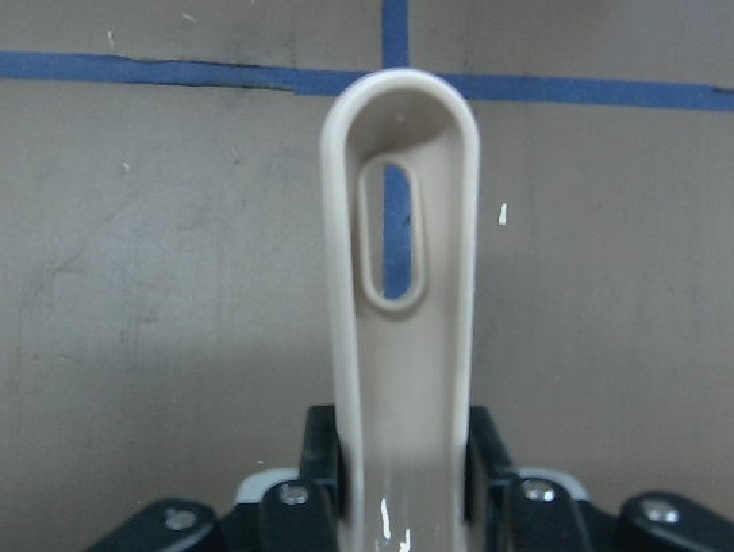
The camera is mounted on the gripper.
how far away is point (300, 493) from the camera in this shot
Answer in a sentence. Answer: Its depth is about 11.0 centimeters.
Measure how far point (365, 225) and point (707, 299) are from each other. Answer in a sentence. Answer: My estimate is 12.9 centimeters.
I'm trying to figure out if point (365, 225) or point (558, 486) is closer to the camera. Which? Answer in a sentence. Answer: It's point (558, 486).
